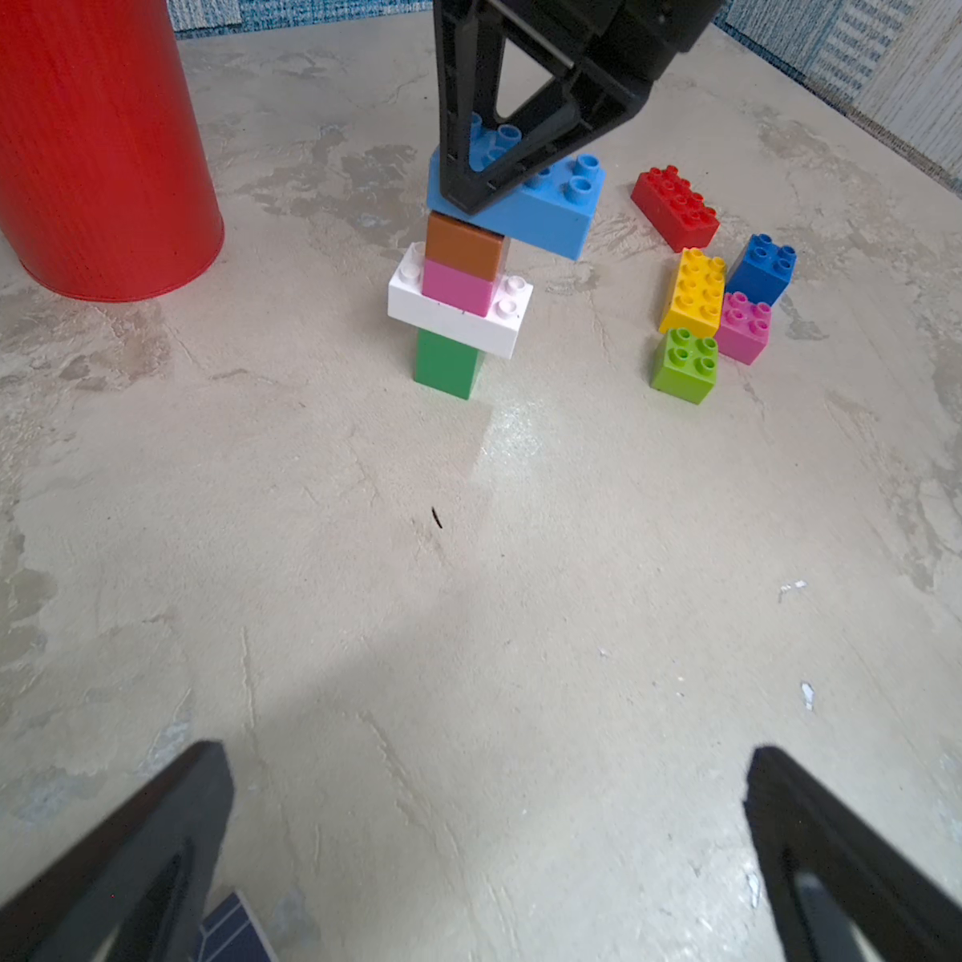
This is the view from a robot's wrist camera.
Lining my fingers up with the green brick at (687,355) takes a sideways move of 0.111 metres to the right.
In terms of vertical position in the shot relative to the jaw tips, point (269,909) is further down.
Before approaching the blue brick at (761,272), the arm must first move 0.173 metres to the right and 0.036 metres up.
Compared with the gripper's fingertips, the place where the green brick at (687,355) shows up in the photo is higher.
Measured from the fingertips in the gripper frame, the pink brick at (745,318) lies 0.160 metres to the right, 0.011 metres up and 0.288 metres forward.
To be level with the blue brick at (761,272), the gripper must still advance 0.305 metres.
